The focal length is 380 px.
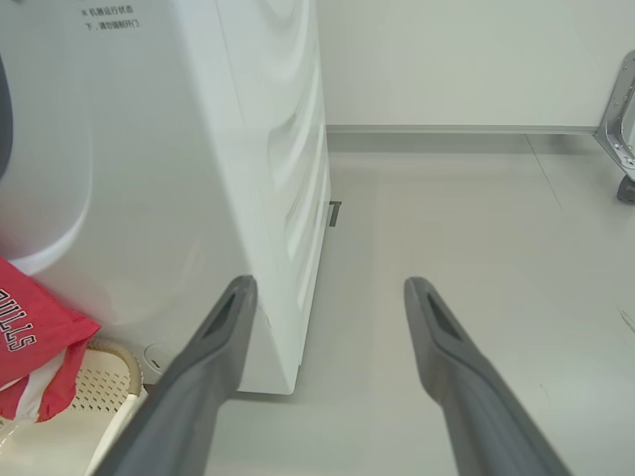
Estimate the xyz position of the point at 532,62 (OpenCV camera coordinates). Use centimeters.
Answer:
(42.3, -34.6, 77.3)

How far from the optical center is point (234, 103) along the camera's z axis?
275 mm

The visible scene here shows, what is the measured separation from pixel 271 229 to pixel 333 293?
0.286m

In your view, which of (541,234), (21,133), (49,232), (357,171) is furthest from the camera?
(357,171)

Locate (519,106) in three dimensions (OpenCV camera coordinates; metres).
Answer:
(0.428, -0.278, 0.828)

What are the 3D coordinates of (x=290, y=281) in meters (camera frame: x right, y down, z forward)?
(-0.033, 0.051, 0.449)

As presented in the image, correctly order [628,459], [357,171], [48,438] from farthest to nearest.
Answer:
[357,171] → [48,438] → [628,459]

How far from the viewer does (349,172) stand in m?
0.937

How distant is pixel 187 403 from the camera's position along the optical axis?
0.065 m

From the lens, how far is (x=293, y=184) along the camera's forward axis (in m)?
0.469

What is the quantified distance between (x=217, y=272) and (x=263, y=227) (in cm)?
6.0

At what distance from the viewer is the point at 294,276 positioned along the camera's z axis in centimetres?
46.7

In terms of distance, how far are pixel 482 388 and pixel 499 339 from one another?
52.3 centimetres

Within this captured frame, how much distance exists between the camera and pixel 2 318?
0.321 m

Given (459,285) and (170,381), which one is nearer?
(170,381)

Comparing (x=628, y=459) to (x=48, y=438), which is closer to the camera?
(x=628, y=459)

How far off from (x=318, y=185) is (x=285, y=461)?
0.435 meters

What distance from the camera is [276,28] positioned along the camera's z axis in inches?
15.26

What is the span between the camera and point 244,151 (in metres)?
0.295

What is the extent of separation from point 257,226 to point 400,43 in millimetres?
635

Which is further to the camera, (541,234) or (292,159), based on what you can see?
(541,234)

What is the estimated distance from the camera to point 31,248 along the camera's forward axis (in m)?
0.344

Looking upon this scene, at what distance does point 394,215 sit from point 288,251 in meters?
0.401
